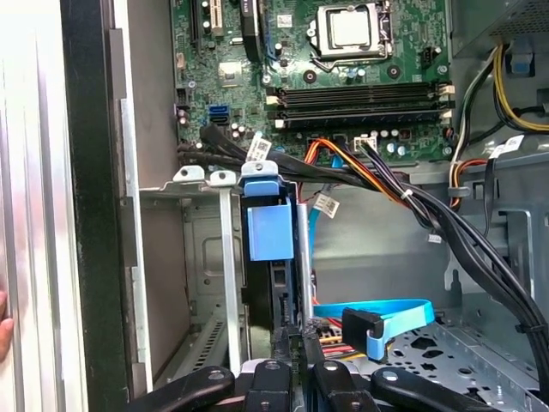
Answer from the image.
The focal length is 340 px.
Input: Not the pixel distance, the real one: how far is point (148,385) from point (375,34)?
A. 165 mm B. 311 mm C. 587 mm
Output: B
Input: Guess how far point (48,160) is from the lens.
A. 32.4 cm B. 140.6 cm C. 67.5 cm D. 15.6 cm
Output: A
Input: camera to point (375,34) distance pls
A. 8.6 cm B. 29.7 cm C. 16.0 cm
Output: B
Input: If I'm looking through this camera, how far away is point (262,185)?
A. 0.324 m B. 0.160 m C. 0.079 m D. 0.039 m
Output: B
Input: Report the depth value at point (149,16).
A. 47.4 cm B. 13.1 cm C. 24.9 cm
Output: C
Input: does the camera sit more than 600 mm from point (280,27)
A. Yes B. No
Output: B
